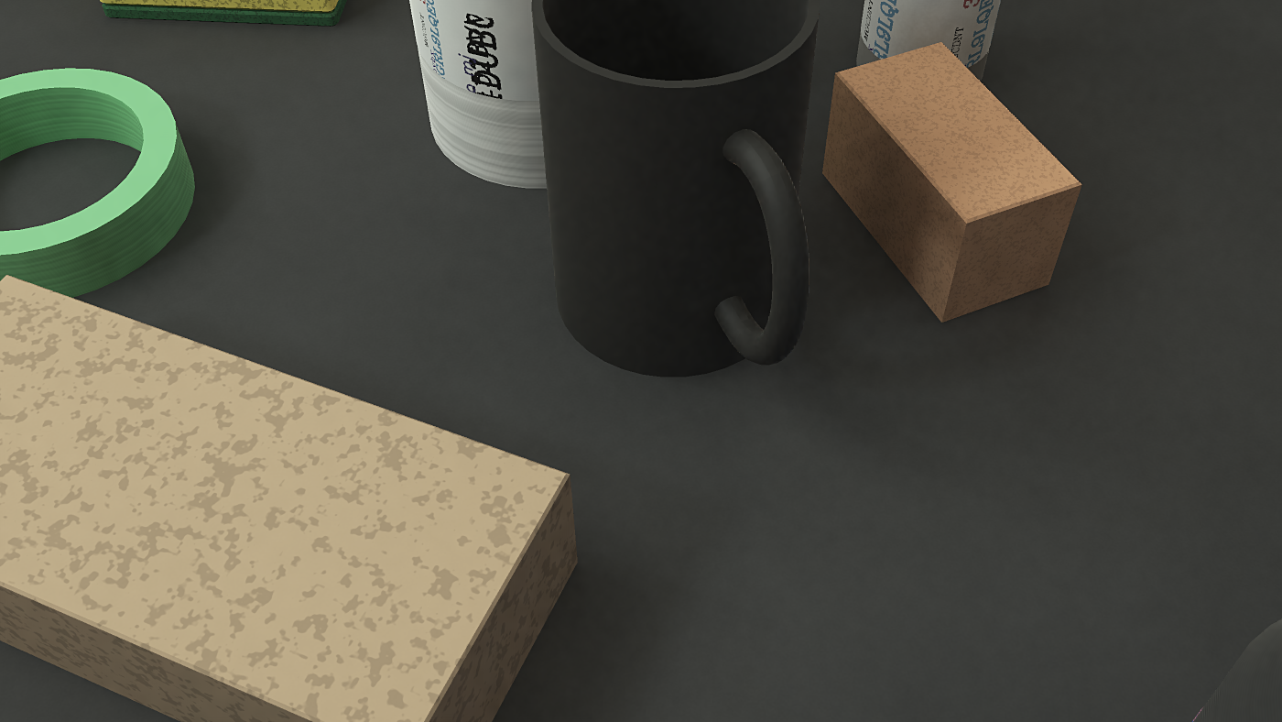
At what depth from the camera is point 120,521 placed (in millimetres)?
329

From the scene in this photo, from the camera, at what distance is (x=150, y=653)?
308mm

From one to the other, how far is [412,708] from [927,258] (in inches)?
8.86

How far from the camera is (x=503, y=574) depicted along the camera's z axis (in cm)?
31.8

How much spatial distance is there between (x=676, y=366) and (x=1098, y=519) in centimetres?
13.4

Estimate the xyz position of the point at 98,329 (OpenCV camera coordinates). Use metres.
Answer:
(-0.155, -0.009, 0.372)

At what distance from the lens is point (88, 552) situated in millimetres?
323

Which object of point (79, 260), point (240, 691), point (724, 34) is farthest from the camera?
point (79, 260)

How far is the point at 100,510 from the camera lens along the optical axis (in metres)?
0.331

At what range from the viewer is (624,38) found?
0.404 metres

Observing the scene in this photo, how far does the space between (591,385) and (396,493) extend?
9.7 centimetres

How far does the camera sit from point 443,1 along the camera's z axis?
425 millimetres

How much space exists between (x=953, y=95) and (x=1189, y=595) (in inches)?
6.94

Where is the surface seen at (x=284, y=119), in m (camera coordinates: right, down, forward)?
(-0.138, -0.093, 0.502)

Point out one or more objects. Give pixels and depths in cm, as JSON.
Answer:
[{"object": "mug", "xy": [677, 176], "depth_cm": 35.2}]

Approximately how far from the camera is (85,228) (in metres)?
0.429

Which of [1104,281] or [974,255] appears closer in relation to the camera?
[974,255]

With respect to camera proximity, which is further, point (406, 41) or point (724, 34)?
point (406, 41)
